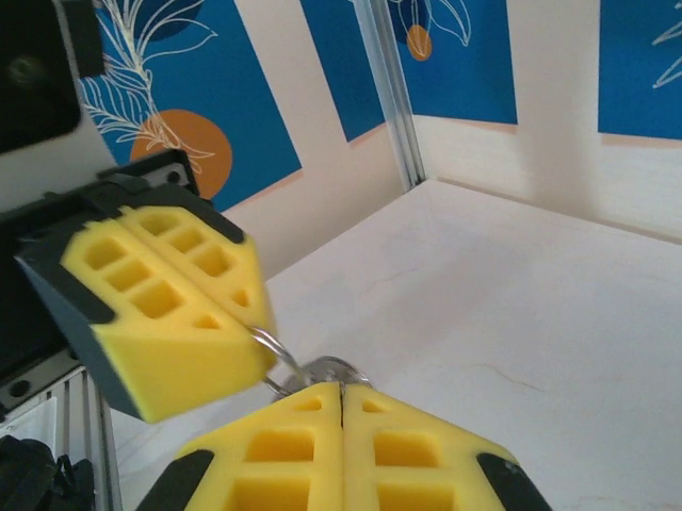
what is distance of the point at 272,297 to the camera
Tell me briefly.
The point at 272,297 appears at a camera distance of 70.8 centimetres.
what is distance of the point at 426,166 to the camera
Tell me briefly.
The point at 426,166 appears at a camera distance of 89.3 centimetres.
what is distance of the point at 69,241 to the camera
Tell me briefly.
The point at 69,241 appears at a camera distance of 11.6 centimetres.
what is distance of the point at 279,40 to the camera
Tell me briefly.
The point at 279,40 appears at a camera distance of 69.5 centimetres.
